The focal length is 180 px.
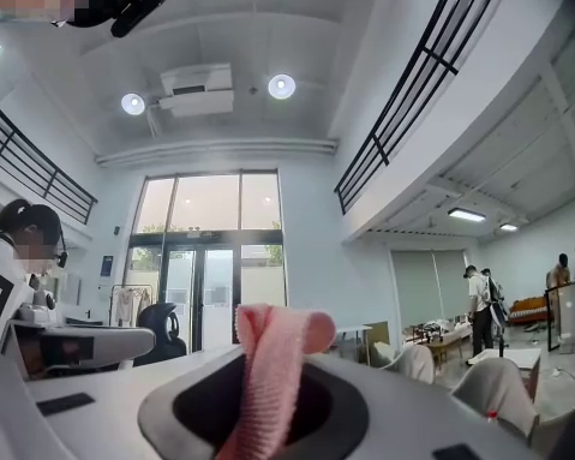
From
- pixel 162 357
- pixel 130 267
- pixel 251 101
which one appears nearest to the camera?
pixel 162 357

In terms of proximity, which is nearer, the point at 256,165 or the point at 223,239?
the point at 223,239

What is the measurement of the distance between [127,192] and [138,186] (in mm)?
307

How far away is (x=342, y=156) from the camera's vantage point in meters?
4.130

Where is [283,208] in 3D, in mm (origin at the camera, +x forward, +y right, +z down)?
(3968, -72, -469)

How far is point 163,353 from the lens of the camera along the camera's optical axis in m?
0.505

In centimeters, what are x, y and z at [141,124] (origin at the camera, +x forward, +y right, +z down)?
(362.1, -370.6, -298.3)

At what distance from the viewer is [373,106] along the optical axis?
2873 mm

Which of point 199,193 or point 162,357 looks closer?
point 162,357

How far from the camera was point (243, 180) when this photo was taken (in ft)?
14.502

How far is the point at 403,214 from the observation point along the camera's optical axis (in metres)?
3.272

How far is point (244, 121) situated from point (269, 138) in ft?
3.658

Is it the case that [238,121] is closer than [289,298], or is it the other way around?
[289,298]

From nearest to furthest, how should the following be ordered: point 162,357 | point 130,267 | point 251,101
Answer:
point 162,357
point 130,267
point 251,101

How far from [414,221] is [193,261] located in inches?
185.40

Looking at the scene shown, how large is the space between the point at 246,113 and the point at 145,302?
15.914 feet

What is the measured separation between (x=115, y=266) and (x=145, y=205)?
168.1cm

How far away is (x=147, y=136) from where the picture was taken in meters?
3.951

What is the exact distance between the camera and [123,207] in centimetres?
323.5

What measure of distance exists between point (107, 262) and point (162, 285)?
4.536 feet

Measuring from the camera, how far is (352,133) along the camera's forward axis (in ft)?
12.071

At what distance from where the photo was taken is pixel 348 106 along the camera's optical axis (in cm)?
359.9

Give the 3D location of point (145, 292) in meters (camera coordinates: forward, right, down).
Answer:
(2.532, -2.534, 1.078)
